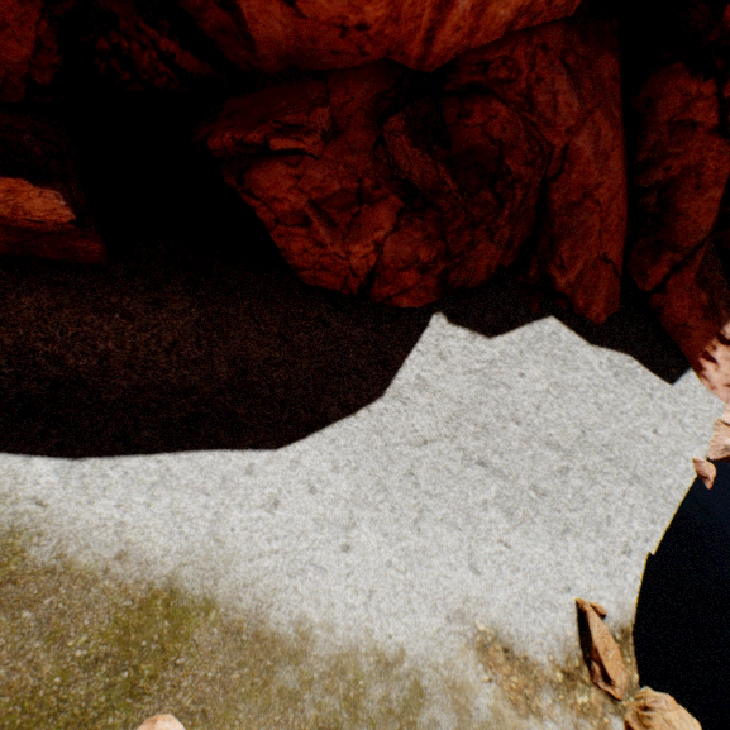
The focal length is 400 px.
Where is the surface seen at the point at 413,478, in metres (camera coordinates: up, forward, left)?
(-2.35, 8.30, -0.98)

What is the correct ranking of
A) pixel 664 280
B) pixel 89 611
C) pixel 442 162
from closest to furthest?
pixel 89 611 → pixel 442 162 → pixel 664 280

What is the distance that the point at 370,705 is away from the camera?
603 cm

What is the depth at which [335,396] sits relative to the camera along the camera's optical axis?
28.3 feet

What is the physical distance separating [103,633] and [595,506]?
10.2m

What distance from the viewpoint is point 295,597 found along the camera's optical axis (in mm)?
6495

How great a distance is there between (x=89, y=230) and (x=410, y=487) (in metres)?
7.57

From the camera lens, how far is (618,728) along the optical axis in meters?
7.43

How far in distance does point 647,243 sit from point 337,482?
13.3 metres

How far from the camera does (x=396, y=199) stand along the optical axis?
956cm

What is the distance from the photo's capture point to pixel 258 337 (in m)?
8.66

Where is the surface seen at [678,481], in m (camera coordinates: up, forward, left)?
(-3.29, 11.46, -8.82)

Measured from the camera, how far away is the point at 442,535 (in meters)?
7.90

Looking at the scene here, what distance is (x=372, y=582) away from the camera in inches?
275

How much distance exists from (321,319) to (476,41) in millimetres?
8256

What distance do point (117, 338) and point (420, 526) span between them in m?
6.99

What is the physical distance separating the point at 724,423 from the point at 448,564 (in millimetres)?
11886

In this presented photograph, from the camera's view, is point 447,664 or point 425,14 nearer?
point 447,664

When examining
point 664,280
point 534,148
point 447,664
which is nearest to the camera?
point 447,664

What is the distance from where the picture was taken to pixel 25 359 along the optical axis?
23.8 feet

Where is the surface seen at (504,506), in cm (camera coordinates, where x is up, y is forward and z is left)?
(-306, 868, -299)

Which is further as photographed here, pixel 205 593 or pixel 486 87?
pixel 486 87

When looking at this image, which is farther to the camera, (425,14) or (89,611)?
(425,14)
